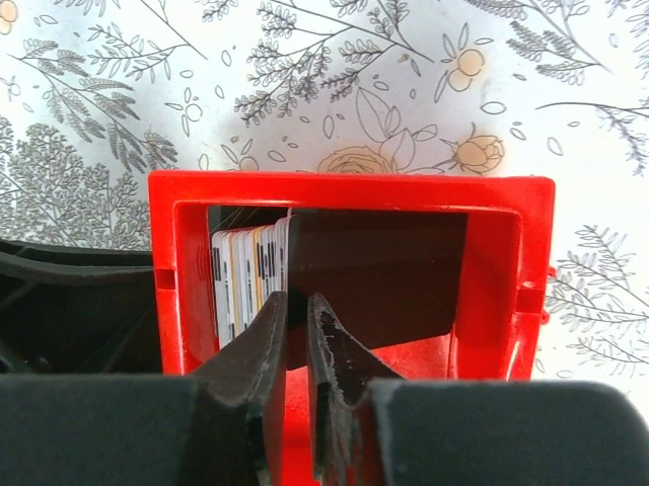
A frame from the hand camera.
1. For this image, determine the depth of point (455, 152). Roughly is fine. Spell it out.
Eight inches.
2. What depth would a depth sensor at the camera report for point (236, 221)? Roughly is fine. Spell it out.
Six inches.
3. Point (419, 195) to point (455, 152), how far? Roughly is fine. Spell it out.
Three inches.
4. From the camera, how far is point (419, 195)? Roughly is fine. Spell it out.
Five inches.
